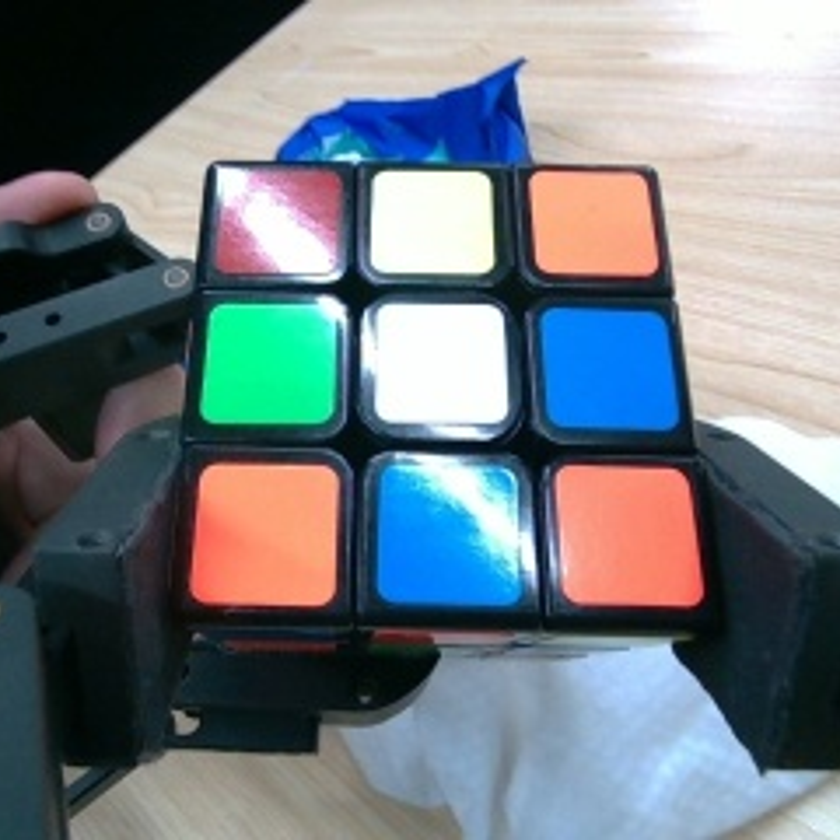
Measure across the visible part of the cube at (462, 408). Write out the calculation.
Actual span ~ 5.6 cm
Opposite edges: (192, 405), (692, 411)
Span in the image = sqrt((692 - 192)**2 + (411 - 405)**2) = 500 px
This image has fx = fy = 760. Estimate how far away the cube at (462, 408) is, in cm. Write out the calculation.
Depth = focal length * actual span / span in the image = 760 * 5.6 / 500 = 8.5 cm
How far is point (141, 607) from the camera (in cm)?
6.9
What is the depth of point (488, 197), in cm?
9.3
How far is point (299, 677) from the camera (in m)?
0.092
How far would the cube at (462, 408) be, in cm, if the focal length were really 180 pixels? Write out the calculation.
Depth = focal length * actual span / span in the image = 180 * 5.6 / 500 = 2.0 cm
